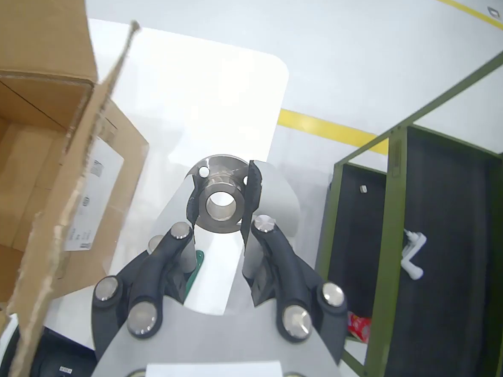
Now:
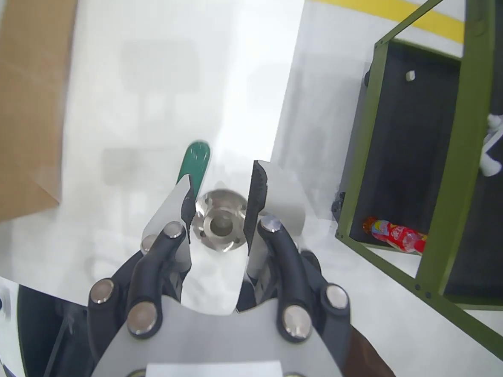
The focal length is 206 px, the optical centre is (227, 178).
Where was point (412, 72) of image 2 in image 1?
[364, 186]
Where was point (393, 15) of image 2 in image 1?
[351, 140]
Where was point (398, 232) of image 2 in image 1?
[358, 323]
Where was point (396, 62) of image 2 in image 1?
[351, 178]
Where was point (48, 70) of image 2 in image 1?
[124, 204]
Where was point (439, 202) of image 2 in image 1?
[376, 298]
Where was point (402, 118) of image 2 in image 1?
[358, 222]
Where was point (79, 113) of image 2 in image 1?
[132, 225]
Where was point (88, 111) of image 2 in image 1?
[137, 225]
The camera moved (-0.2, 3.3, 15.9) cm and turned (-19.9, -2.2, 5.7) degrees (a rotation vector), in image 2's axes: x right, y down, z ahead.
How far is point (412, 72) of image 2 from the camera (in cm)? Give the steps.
Match in image 1: (364, 186)
Lens distortion: too large to triangulate
Depth ≈ 58.2 cm
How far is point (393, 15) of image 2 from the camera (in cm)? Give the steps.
Match in image 1: (351, 140)
Lens distortion: too large to triangulate
Depth ≈ 70.3 cm
